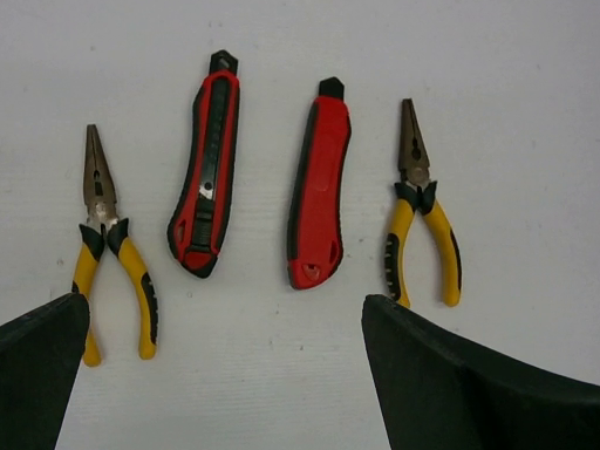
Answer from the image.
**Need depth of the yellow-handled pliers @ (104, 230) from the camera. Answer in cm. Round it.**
31

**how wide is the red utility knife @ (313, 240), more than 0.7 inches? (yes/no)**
yes

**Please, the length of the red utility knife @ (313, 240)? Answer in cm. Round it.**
15

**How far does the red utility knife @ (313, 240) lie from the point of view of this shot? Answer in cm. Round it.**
32

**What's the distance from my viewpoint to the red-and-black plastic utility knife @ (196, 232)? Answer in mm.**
307

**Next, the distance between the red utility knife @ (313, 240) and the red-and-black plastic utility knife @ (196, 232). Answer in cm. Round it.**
8

